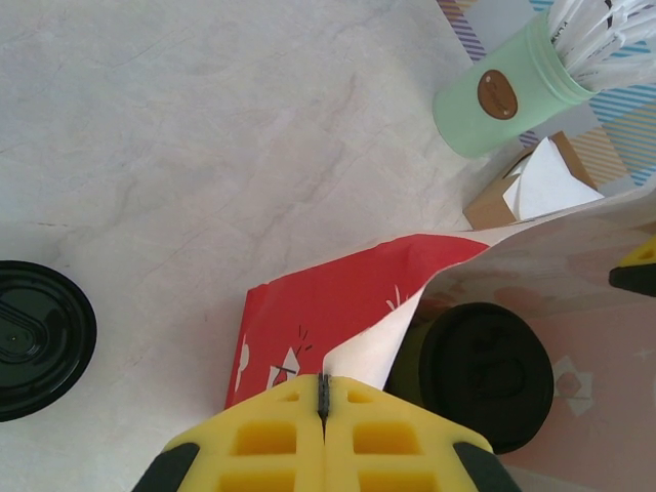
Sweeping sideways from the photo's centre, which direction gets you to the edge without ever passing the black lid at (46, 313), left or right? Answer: Right.
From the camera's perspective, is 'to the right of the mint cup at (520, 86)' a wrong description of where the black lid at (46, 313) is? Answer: Yes.
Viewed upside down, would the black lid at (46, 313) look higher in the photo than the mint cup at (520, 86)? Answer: Yes.
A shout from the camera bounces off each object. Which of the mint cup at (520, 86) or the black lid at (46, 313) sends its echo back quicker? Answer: The black lid.
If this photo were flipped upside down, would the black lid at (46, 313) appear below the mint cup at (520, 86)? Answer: No.
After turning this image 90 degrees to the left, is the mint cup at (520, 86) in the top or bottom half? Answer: Top.
